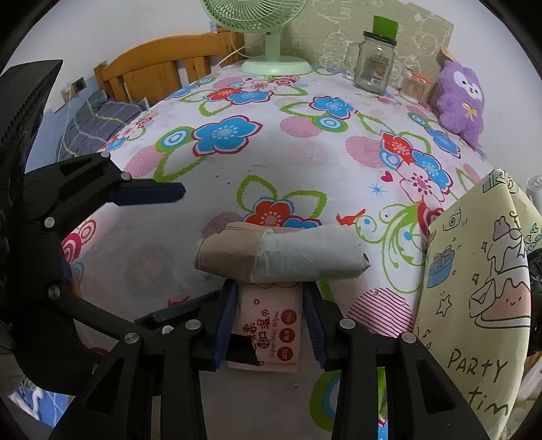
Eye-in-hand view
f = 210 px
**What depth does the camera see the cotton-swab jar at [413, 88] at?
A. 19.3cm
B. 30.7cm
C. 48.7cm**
B. 30.7cm

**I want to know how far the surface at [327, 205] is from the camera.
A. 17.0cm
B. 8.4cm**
A. 17.0cm

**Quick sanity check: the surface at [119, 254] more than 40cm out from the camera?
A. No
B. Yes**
A. No

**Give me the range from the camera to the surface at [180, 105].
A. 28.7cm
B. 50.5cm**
A. 28.7cm

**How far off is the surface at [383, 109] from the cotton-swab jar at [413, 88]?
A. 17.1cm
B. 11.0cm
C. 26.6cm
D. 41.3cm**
A. 17.1cm

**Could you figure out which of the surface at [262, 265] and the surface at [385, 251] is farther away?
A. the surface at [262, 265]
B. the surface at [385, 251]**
B. the surface at [385, 251]

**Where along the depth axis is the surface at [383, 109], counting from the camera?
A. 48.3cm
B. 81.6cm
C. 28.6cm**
C. 28.6cm

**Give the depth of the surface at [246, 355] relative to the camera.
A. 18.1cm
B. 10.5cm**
B. 10.5cm

